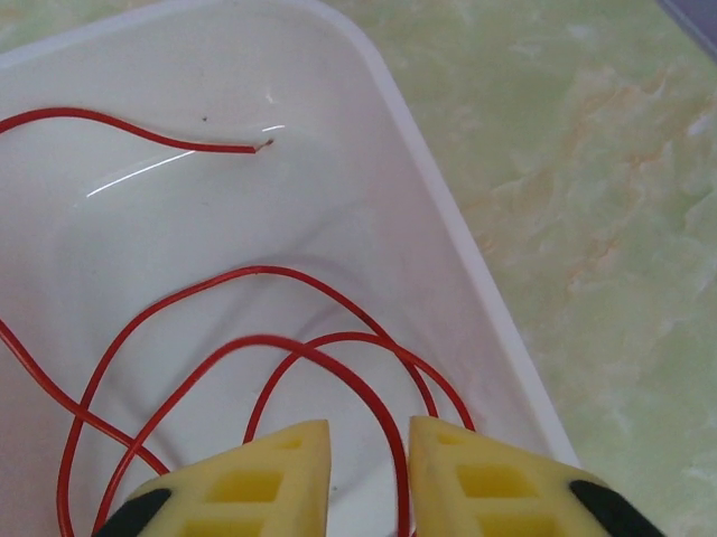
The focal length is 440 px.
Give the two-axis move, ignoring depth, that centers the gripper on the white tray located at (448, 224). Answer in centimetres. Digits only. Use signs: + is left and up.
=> -2.2, 3.3
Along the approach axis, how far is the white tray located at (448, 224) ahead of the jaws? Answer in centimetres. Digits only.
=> 4.6
